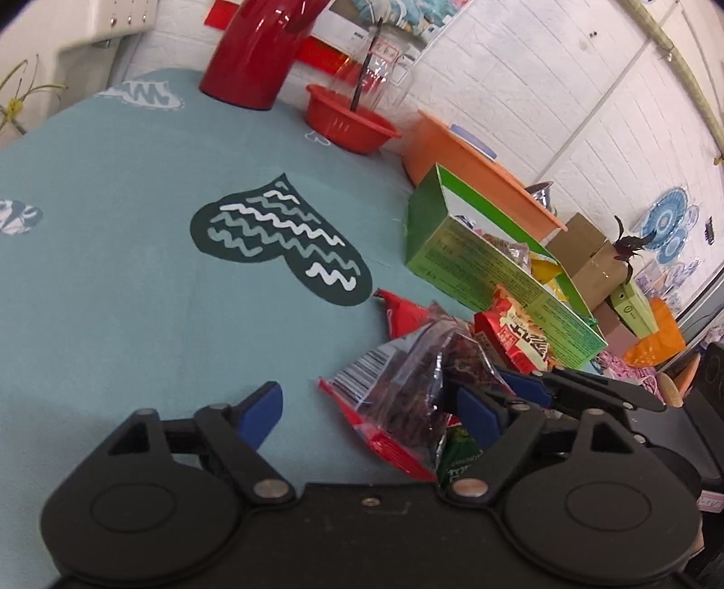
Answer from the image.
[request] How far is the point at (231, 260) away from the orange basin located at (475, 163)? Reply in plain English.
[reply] A straight line from the point at (231, 260) to the orange basin located at (475, 163) would be 0.387 m long.
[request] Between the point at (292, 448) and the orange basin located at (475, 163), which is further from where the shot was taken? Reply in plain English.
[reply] Between the orange basin located at (475, 163) and the point at (292, 448), the object deeper in the scene is the orange basin located at (475, 163).
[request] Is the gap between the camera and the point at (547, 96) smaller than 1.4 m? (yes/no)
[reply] Yes
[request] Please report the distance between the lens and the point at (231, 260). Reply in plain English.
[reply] From the viewpoint of this photo, the point at (231, 260) is 0.203 m away.
